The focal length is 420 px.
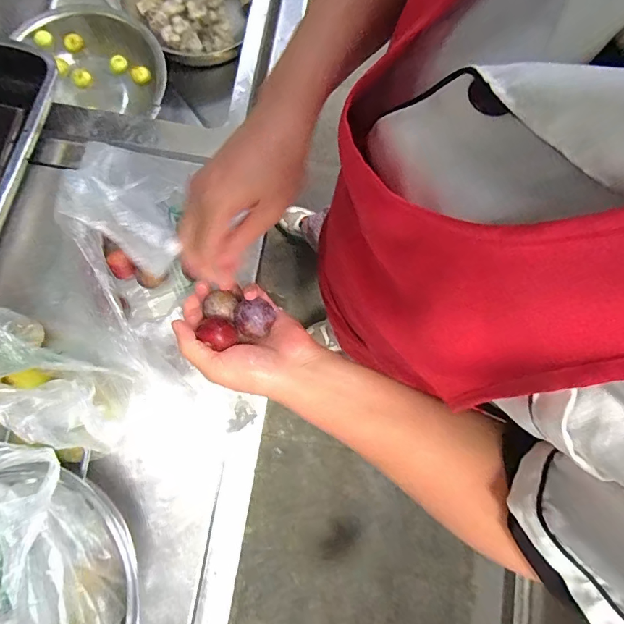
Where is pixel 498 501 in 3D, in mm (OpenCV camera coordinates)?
(118, 121, 285)

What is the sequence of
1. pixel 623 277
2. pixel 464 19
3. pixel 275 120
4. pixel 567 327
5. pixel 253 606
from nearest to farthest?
pixel 623 277 < pixel 567 327 < pixel 464 19 < pixel 275 120 < pixel 253 606

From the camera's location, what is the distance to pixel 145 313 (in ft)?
1.614

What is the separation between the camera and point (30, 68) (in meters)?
0.507

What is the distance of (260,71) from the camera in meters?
0.560

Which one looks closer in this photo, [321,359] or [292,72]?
[292,72]

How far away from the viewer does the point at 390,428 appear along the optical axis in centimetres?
31.4

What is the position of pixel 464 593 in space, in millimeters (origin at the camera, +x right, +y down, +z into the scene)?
(443, 829, 1316)

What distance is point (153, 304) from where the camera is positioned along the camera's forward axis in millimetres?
485

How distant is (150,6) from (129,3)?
4.4cm

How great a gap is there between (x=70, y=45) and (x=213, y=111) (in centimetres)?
30.2

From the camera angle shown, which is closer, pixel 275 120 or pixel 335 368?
pixel 275 120

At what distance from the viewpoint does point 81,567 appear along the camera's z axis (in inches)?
14.18

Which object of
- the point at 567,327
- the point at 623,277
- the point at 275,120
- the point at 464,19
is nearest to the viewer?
the point at 623,277

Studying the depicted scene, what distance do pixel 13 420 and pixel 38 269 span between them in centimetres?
27.5

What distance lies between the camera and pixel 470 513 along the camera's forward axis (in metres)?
0.290

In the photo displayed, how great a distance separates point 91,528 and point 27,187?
0.404 metres

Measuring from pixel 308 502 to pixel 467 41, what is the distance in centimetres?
129.1

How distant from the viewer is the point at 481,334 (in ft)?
0.629

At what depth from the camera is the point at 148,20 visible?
80.6 cm

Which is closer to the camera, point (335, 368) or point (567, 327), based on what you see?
point (567, 327)

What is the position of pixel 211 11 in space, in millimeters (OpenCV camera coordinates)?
(-212, -628, 823)

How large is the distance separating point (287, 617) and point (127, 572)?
99.3cm
